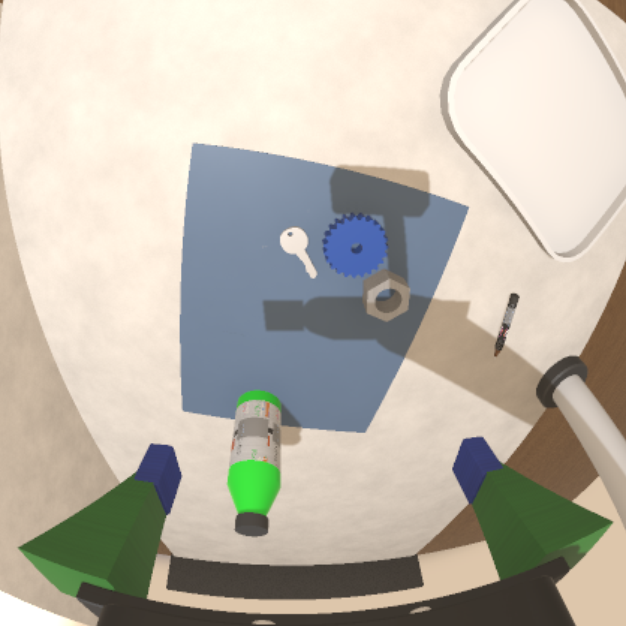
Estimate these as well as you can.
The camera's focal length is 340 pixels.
Q: How much space is there between your fingertips and the nut @ [393, 301] (m)? Return JSON.
A: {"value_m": 0.216}
Q: How much should the hand move in the plane normal to the approach direction to point right at the key @ [297, 246] (m)? Return JSON. Positive means right and up.
A: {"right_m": -0.006, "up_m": 0.048}
Q: Sideways distance, fingertips to the bottle @ [255, 460] (m)? Return JSON. Positive means right.
A: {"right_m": -0.048}
Q: You're looking through the wrist camera. How would you move to aim straight at the tray @ [550, 119] (m)? Return JSON. Count right and up as positive.
A: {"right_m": 0.221, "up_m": 0.184}
Q: Which side of the fingers is the pencil @ [506, 322] on, and how far over (m)? Return JSON. Count right as positive.
A: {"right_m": 0.222}
